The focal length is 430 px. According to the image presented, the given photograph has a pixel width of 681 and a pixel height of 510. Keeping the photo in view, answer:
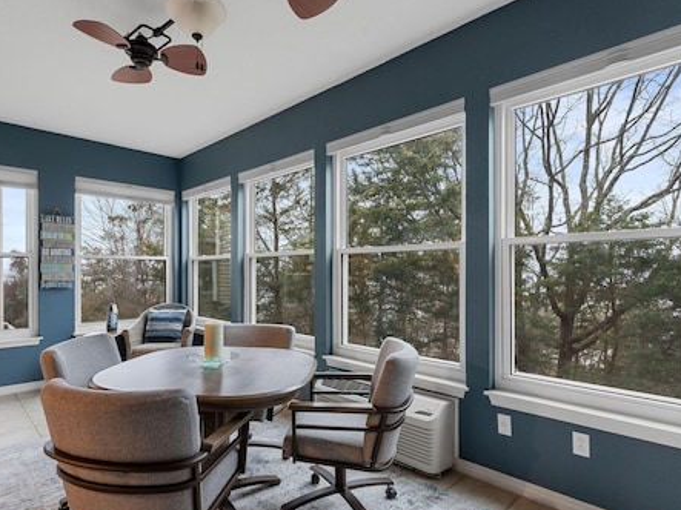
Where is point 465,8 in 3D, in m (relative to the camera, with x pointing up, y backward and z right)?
(1.42, -2.62, 0.70)

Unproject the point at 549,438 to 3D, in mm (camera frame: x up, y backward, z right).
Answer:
(-980, -2368, 1098)

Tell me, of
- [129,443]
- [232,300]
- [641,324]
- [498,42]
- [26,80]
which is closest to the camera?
[129,443]

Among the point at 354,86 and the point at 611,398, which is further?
the point at 354,86

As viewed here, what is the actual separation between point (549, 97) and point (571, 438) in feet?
6.00

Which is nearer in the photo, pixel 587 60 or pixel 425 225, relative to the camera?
pixel 587 60

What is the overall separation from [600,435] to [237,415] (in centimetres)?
177

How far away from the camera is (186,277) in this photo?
17.9 feet

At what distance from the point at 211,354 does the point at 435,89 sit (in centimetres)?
217

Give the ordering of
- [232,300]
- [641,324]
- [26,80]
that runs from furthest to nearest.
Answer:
1. [232,300]
2. [26,80]
3. [641,324]

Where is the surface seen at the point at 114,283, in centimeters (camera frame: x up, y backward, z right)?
(-34, -500, -274)

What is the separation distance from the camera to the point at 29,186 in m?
4.31

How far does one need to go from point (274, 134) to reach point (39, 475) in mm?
3272

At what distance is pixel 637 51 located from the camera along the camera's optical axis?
2179 mm

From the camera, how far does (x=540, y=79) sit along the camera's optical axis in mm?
2462

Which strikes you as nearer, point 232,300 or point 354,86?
point 354,86

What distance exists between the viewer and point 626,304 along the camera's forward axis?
2278mm

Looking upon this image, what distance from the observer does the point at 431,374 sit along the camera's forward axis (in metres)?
2.92

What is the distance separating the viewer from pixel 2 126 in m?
4.12

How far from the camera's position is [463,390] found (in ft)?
8.75

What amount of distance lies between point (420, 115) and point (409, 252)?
3.04ft

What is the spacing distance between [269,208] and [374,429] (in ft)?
9.72

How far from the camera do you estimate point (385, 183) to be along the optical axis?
3351 mm
